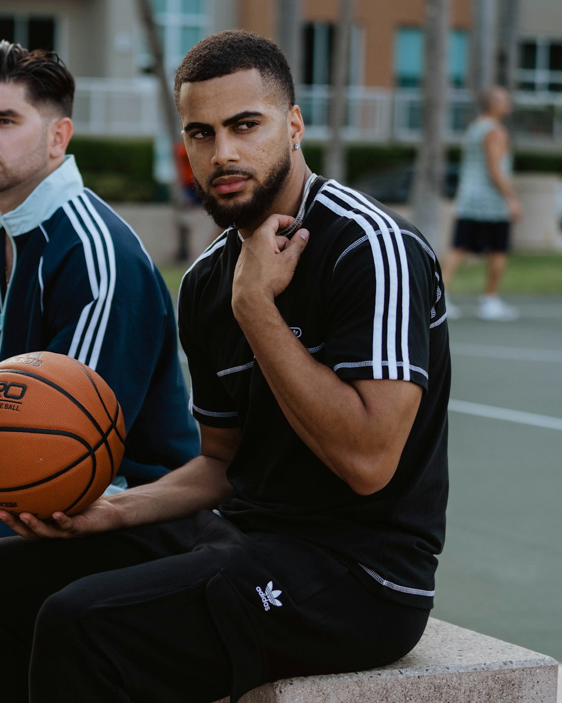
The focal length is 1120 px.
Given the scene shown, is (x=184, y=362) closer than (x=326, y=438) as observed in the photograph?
No

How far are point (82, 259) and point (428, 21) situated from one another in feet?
46.7

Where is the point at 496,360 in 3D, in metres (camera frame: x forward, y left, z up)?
(10.34, -1.98, -0.08)

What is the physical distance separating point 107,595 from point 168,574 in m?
0.15

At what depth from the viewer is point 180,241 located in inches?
758

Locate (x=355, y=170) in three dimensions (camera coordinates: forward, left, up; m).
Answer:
(27.98, -1.85, 4.51)

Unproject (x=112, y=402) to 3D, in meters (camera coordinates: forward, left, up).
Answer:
(3.06, 0.46, -0.14)

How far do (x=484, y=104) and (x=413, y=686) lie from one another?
1051 centimetres

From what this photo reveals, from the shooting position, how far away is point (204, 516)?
297 cm

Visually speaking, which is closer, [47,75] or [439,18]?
[47,75]

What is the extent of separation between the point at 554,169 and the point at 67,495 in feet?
92.3

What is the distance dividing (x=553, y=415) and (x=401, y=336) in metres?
5.78

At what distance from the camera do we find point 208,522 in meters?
2.92

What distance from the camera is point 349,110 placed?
1244 inches

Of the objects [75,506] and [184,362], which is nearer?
[75,506]

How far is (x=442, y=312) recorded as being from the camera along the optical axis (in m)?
2.80

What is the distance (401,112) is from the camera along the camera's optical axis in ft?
103

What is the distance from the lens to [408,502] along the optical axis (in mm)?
2683

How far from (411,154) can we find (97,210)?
25965 mm

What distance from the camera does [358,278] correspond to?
260cm

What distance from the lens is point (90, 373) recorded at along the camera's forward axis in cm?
304

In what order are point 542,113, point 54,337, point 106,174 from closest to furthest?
1. point 54,337
2. point 106,174
3. point 542,113

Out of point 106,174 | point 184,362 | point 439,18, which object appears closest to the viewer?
point 184,362
